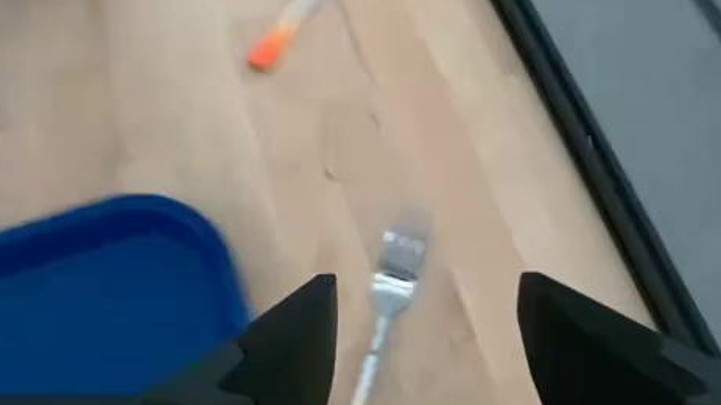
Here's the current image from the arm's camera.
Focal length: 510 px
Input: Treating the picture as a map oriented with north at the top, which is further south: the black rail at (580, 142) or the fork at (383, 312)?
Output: the fork
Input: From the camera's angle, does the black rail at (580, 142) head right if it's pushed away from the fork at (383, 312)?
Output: yes
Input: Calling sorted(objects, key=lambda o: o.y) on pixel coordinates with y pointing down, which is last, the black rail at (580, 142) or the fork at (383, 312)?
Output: the fork
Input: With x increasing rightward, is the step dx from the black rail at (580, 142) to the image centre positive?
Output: no
